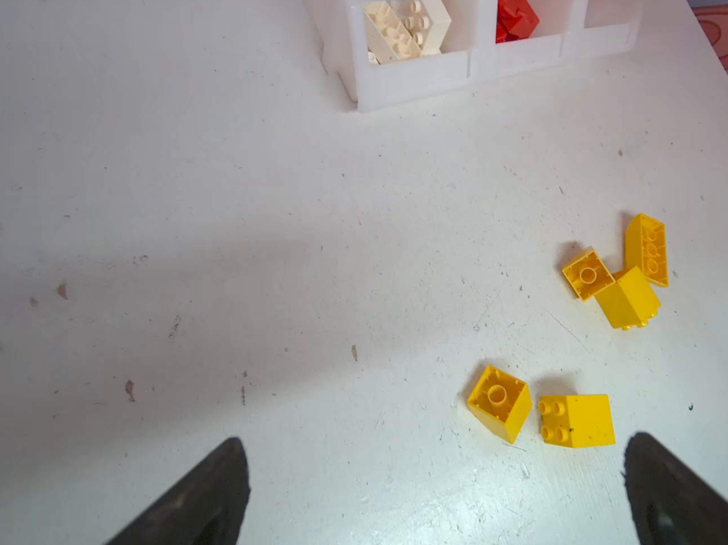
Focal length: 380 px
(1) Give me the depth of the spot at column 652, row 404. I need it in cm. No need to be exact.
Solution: 30 cm.
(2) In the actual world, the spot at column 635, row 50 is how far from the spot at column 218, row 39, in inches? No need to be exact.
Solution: 20 in.
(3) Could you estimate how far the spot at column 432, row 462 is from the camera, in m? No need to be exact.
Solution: 0.26 m.
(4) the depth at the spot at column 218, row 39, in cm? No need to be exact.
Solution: 30 cm.
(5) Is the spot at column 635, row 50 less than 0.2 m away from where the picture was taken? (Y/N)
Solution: N.
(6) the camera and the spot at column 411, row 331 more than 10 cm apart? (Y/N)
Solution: Y.
